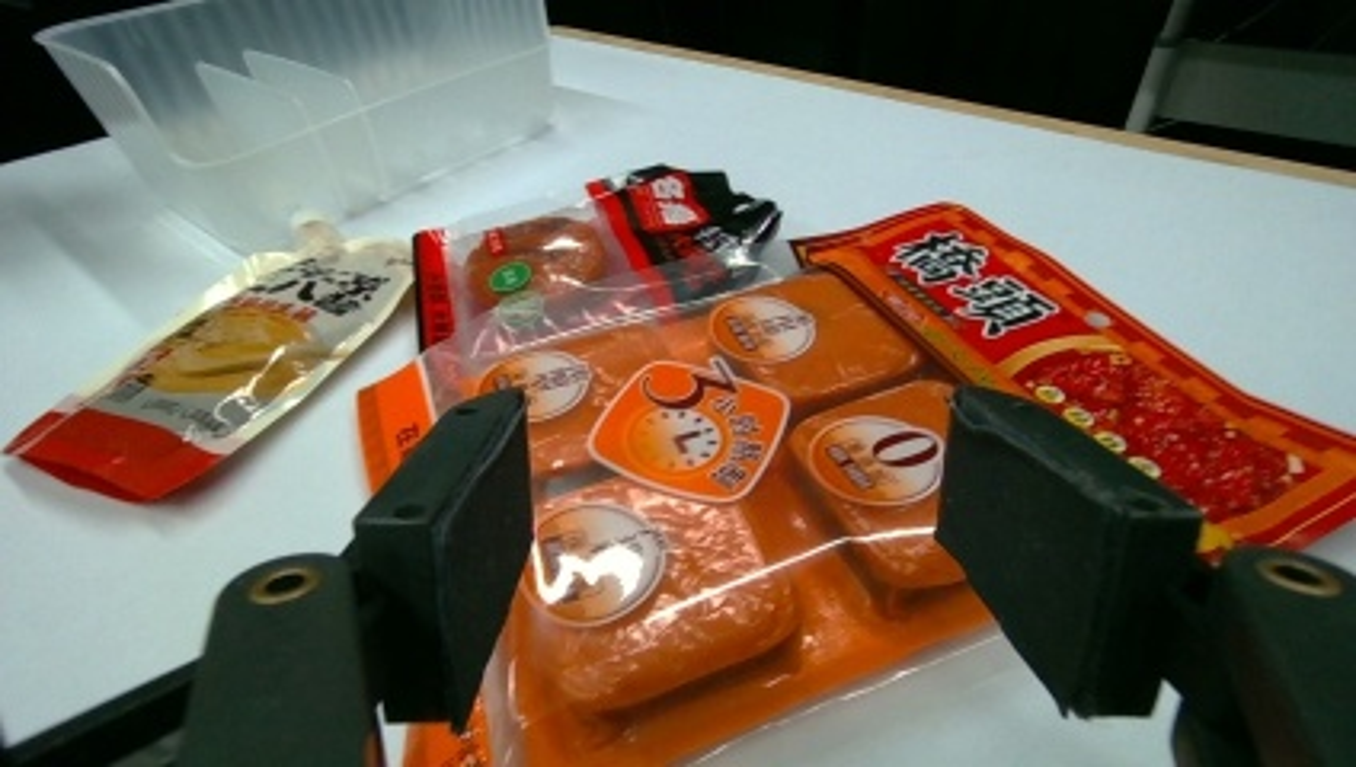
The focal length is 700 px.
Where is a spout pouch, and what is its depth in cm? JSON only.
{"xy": [225, 362], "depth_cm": 25.1}
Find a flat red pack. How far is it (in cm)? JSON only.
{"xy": [1104, 369], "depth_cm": 22.5}
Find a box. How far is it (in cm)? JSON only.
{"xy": [321, 97], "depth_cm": 36.1}
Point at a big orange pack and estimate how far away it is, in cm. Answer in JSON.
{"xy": [705, 528], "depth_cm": 17.4}
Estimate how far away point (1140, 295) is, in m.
0.273
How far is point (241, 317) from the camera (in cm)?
27.3
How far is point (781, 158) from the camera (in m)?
0.394
